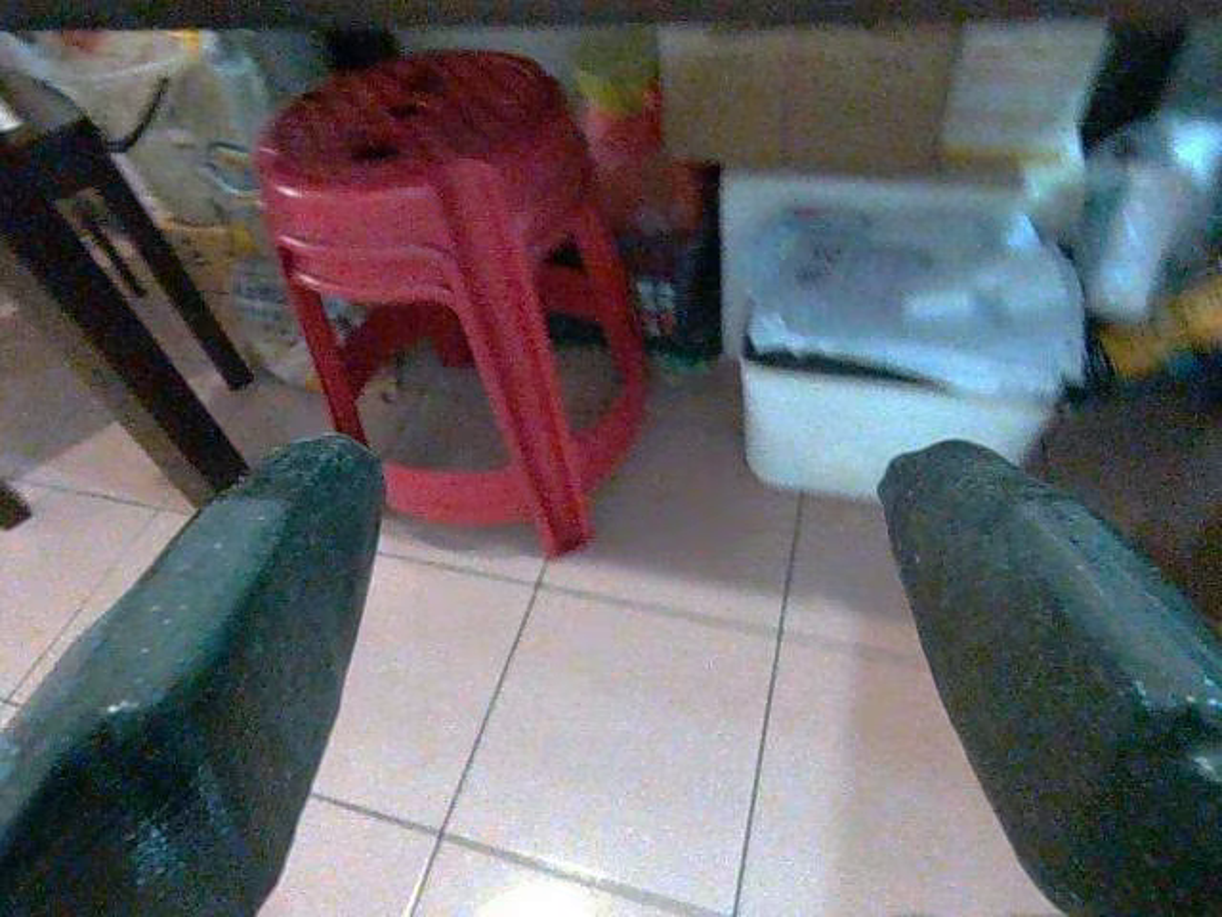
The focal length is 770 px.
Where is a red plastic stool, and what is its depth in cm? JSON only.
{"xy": [426, 180], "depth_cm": 64.8}
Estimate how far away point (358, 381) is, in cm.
104.2
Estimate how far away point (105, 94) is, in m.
1.07
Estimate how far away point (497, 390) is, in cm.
77.1
